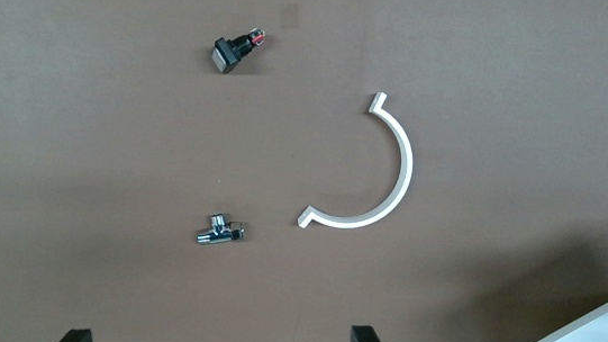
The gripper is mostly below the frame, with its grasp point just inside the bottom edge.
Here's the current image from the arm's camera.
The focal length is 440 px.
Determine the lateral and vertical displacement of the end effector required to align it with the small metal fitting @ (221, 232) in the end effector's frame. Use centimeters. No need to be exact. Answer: Move 3 centimeters to the left and 5 centimeters down.
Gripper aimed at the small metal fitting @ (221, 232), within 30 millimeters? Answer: nope
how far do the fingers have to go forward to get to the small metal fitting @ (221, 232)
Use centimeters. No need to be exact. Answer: I'd say 39 centimeters.
